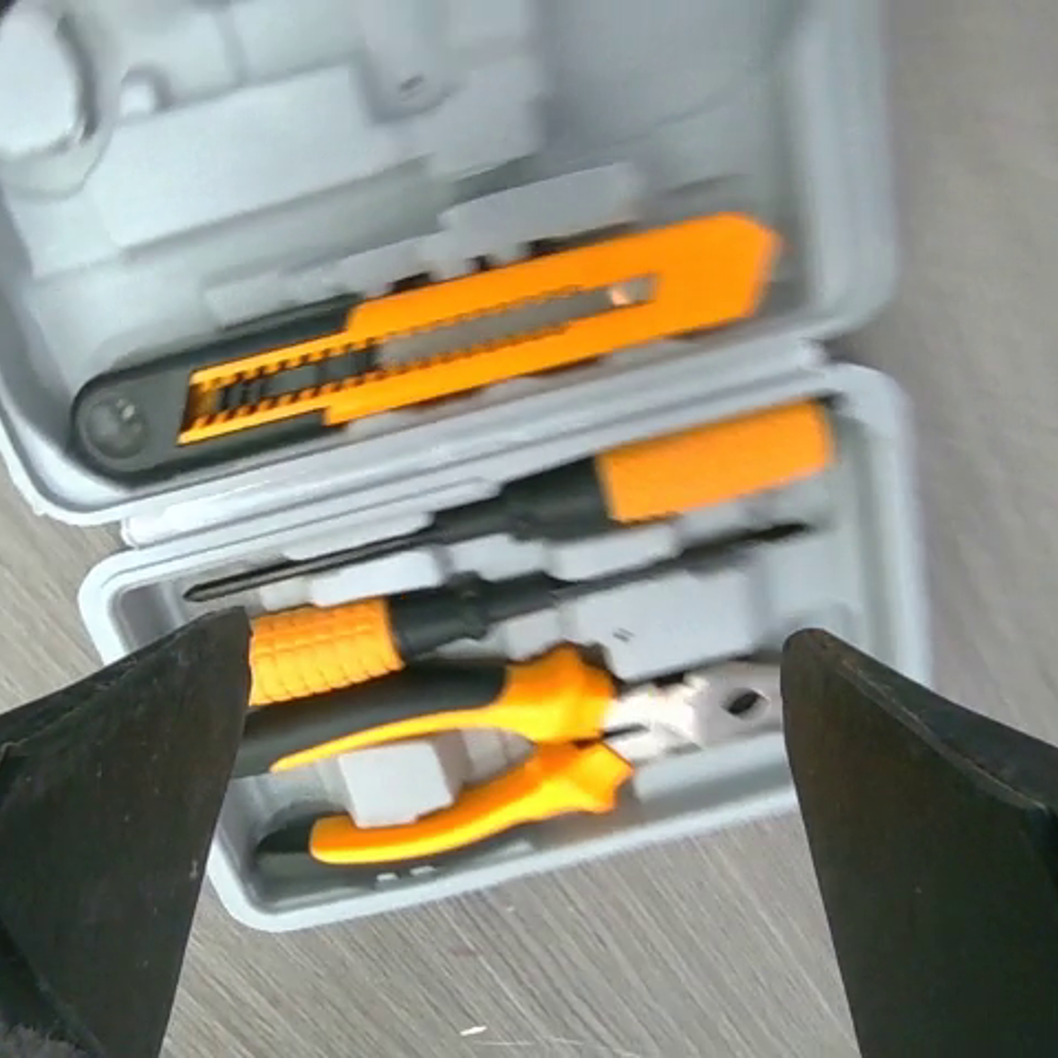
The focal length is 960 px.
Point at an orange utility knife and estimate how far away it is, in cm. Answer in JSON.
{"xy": [320, 364], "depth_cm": 21.4}
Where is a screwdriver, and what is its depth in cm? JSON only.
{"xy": [671, 474], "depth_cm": 22.5}
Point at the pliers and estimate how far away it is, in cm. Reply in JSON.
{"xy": [605, 728], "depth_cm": 25.5}
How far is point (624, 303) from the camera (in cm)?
21.4
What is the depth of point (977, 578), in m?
0.269
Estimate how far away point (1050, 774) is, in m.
0.086
